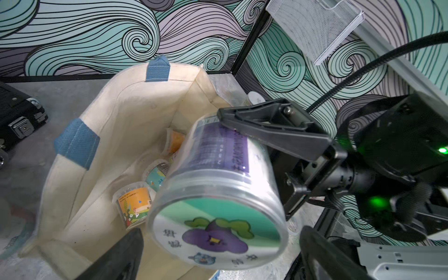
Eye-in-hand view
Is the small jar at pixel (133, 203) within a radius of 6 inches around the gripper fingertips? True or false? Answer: false
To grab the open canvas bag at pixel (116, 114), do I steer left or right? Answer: left
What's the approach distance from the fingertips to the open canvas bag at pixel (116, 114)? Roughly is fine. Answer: 6 inches
